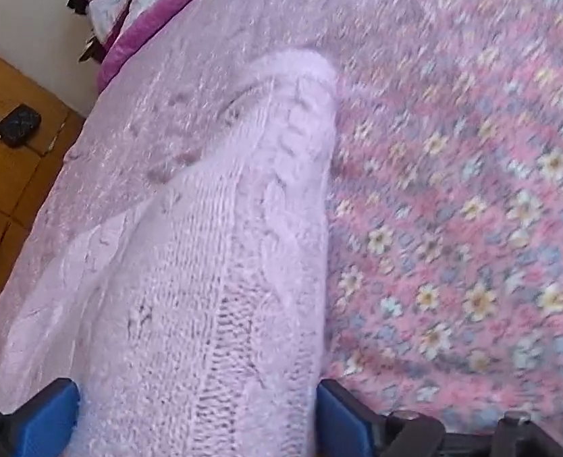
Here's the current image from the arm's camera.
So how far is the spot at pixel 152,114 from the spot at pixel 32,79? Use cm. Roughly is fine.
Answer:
215
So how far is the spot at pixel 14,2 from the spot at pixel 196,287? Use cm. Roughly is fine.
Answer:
251
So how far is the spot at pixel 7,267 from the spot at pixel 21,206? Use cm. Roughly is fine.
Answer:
33
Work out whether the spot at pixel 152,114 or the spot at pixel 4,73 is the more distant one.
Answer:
spot at pixel 4,73
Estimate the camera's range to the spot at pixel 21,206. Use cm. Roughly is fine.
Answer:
205
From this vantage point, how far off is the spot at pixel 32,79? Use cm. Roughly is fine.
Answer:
236
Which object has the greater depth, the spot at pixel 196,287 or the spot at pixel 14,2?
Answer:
spot at pixel 14,2
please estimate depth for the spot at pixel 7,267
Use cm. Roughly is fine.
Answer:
184
